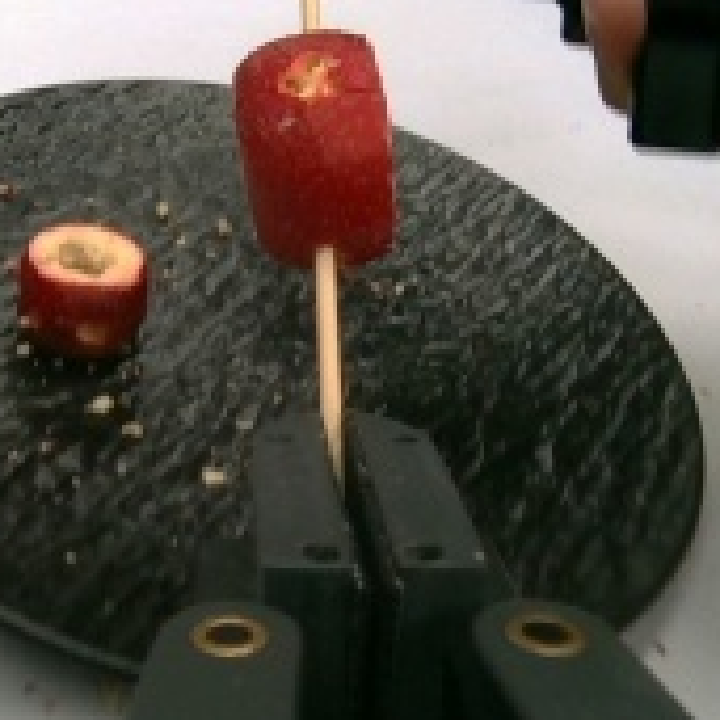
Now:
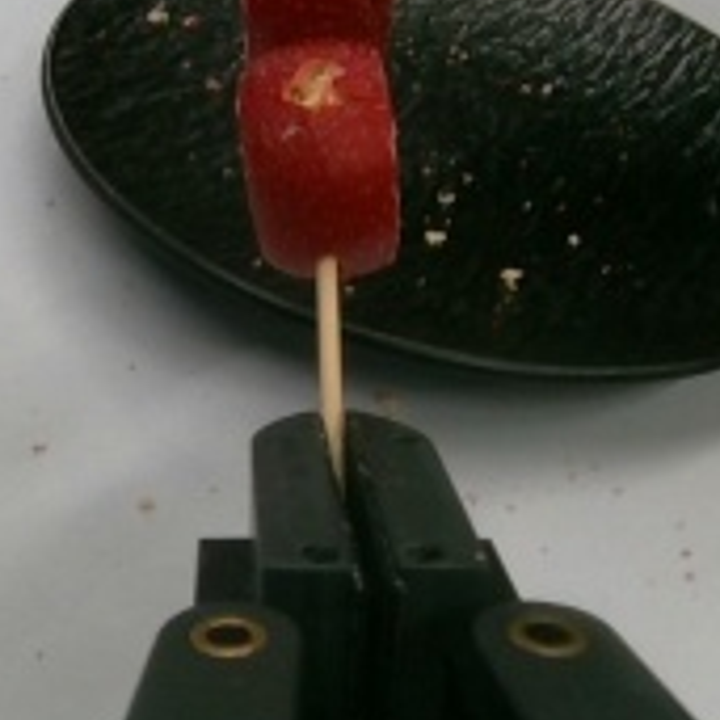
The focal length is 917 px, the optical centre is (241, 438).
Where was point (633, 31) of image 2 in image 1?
[505, 229]
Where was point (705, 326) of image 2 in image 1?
hidden
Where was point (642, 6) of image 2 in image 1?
[517, 202]
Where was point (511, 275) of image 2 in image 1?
hidden
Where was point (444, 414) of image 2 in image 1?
hidden
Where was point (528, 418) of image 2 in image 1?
hidden
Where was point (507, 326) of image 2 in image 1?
hidden
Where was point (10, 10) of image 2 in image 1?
out of view
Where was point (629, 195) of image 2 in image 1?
[459, 430]
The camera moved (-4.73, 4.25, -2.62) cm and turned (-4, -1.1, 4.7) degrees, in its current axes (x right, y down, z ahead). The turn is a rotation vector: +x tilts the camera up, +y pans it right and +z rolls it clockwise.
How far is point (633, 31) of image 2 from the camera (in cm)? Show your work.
In image 1: (505, 229)
Lens distortion: small
Corrected for the turn = (505, 229) rotated by (4, 1.1, -4.7) degrees = (508, 137)
Parallax in x = 508 − 633 = -125 px
Pixels from centre = 508 − 241 = 267 px
Depth = (focal length × move right − pixels from centre × move ahead) ÷ parallax = (917 × (-4.73) − 267 × (-2.62)) ÷ (-125) = (-4337.41 − (-699.54)) ÷ (-125) = -3637.87 ÷ (-125) = 29.1 cm
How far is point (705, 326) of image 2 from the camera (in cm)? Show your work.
In image 1: hidden, so can't triangulate
Depth by eye ≈ 19.1 cm
